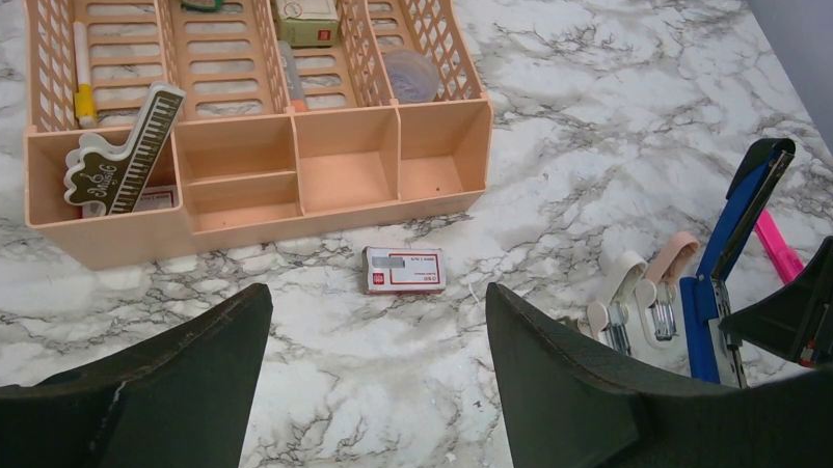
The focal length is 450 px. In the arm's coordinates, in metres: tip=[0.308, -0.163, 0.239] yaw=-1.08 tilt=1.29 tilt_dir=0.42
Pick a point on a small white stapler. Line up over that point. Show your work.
Small white stapler: at (610, 308)
Spot straight below the gripper: (319, 374)
Offset right in the image ≈ 0.256 m
Offset up in the image ≈ 0.061 m
Image right, in the arm's axes = (cos(yaw), sin(yaw)) = (cos(-1.08), sin(-1.08)) = (0.471, -0.882)
Image up, in the arm's axes = (-sin(yaw), cos(yaw)) = (0.882, 0.471)
Move = offset right × image right + offset up × image up = 0.256 × (0.471, -0.882) + 0.061 × (0.882, 0.471) = (0.174, -0.197) m
New position = tip + move = (0.308, -0.163) + (0.174, -0.197) = (0.482, -0.360) m
Length of the move = √(0.174² + (-0.197)²) = 0.263 m
Lined up already (within 0.02 m)? 0.263 ≥ 0.02, so no
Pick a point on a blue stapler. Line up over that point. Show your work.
Blue stapler: at (714, 351)
Spot straight below the gripper: (319, 374)
Offset right in the image ≈ 0.368 m
Offset up in the image ≈ 0.028 m
Image right, in the arm's axes = (cos(yaw), sin(yaw)) = (cos(-1.08), sin(-1.08)) = (0.471, -0.882)
Image up, in the arm's axes = (-sin(yaw), cos(yaw)) = (0.882, 0.471)
Move = offset right × image right + offset up × image up = 0.368 × (0.471, -0.882) + 0.028 × (0.882, 0.471) = (0.198, -0.311) m
New position = tip + move = (0.308, -0.163) + (0.198, -0.311) = (0.506, -0.474) m
Length of the move = √(0.198² + (-0.311)²) = 0.369 m
Lined up already (within 0.02 m)? 0.369 ≥ 0.02, so no
